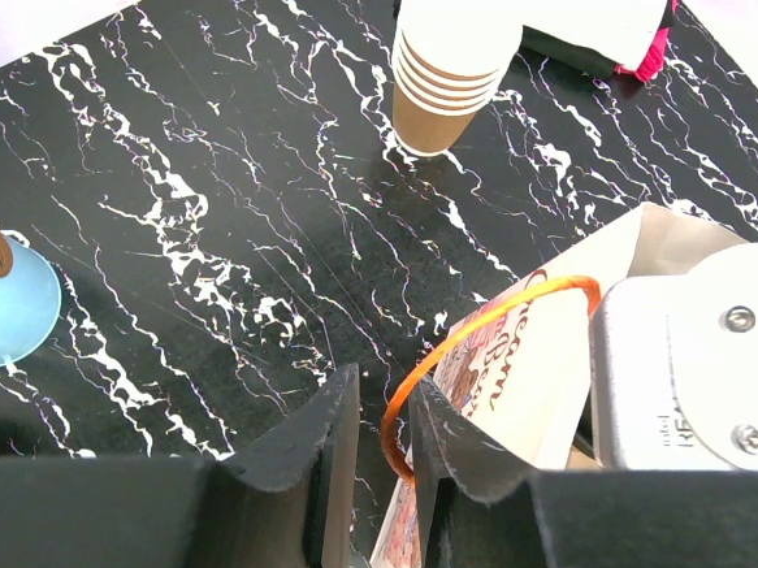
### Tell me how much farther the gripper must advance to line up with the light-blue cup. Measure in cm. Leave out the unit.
16.5

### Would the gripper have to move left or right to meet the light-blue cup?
left

